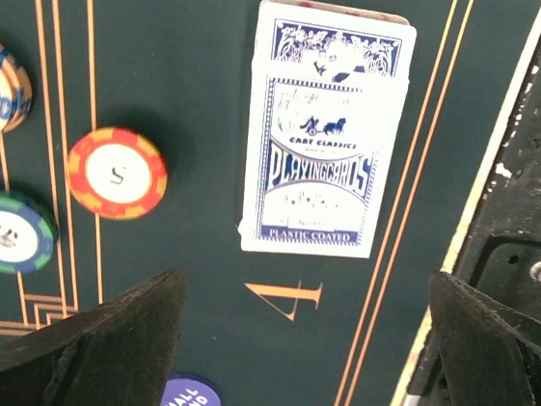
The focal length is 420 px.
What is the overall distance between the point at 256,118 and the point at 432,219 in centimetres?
11.3

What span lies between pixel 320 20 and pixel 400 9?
1.66 inches

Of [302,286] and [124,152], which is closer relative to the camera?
[124,152]

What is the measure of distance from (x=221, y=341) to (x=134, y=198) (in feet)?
0.363

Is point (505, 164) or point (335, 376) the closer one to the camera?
point (505, 164)

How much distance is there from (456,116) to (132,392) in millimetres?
179

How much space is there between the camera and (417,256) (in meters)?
0.230

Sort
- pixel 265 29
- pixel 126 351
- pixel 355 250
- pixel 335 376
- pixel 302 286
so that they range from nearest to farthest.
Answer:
pixel 126 351 → pixel 265 29 → pixel 355 250 → pixel 302 286 → pixel 335 376

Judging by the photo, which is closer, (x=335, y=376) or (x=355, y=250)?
(x=355, y=250)

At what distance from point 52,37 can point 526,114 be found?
0.721 ft

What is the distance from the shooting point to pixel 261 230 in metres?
0.202

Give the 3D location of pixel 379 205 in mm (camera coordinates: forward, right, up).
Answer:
(196, 53, -1)

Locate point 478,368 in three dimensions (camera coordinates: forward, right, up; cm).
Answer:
(9.5, 5.1, -4.1)

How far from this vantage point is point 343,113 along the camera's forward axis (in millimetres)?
178

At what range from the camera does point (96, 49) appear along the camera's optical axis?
18.8 centimetres

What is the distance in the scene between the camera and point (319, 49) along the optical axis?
16.7 centimetres

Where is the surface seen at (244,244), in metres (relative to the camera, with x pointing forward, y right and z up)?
(0.206, -0.012, -0.020)

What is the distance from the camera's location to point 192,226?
0.731 ft

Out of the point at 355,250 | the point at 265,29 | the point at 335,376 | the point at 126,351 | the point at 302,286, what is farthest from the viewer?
the point at 335,376

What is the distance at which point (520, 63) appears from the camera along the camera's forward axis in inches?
7.26

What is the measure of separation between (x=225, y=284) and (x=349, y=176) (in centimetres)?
9.8

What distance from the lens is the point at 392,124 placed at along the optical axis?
0.589 ft

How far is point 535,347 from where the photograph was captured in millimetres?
73
